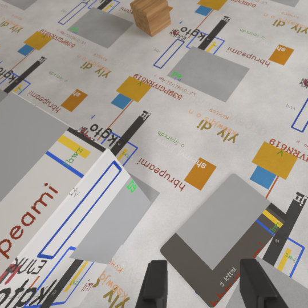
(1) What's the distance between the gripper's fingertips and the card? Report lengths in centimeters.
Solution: 8.0
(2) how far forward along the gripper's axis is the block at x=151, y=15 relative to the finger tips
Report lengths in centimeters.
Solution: 18.4
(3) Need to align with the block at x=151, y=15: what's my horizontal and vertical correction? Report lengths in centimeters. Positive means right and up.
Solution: (-4.1, 18.6)
